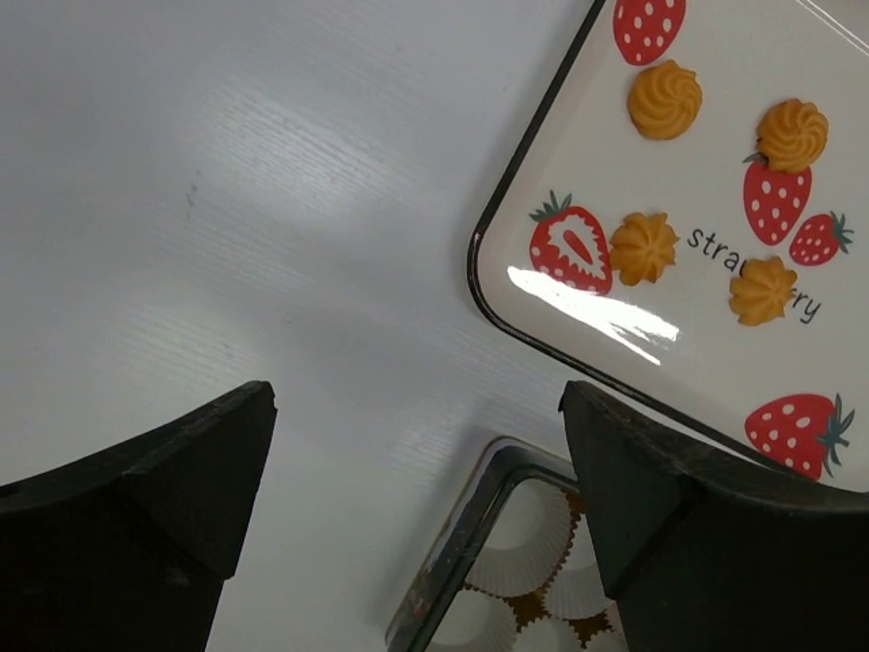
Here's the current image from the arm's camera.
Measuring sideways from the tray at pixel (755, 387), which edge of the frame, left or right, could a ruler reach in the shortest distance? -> right
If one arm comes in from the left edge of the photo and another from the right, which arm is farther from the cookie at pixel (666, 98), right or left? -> left
